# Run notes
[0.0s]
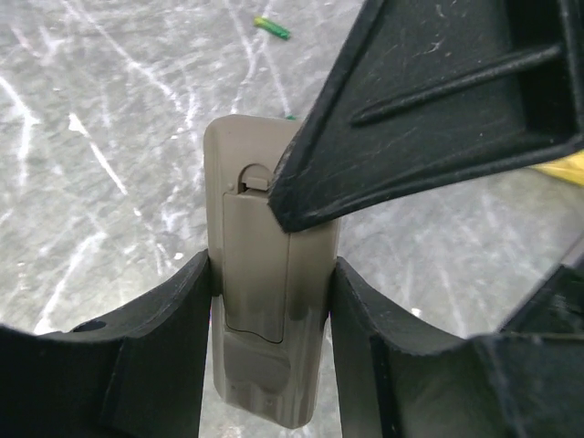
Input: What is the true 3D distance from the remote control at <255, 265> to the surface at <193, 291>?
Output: 2.8 cm.
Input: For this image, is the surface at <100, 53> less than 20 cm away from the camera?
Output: Nope.
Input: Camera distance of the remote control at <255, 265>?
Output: 12.9 cm.
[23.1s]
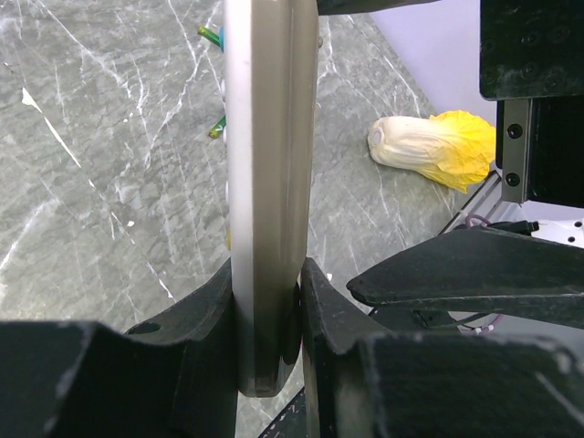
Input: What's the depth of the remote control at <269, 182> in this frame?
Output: 8.6 cm.
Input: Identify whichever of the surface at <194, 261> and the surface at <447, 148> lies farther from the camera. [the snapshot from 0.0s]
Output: The surface at <194, 261>.
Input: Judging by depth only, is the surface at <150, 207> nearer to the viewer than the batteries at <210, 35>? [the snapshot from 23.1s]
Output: Yep.
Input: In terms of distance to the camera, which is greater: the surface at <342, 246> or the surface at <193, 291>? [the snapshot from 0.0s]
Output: The surface at <342, 246>.
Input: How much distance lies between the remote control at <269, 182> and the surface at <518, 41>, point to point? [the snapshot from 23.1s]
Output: 10.9 cm.
